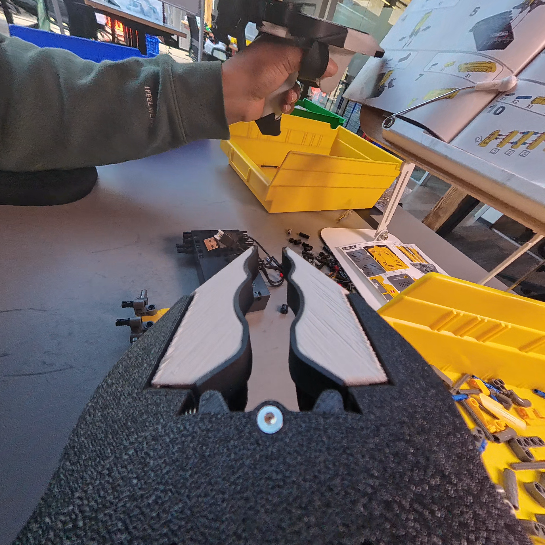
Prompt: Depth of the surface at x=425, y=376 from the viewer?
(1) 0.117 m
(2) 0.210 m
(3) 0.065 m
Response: 3

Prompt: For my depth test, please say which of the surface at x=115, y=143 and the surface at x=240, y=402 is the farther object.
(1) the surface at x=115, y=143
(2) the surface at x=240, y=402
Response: 1

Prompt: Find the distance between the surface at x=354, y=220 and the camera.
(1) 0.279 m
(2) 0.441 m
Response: 2

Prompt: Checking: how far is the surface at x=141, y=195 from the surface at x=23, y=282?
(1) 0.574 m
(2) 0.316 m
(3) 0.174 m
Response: 3

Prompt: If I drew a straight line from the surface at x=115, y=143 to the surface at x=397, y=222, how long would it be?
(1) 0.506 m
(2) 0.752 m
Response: 1

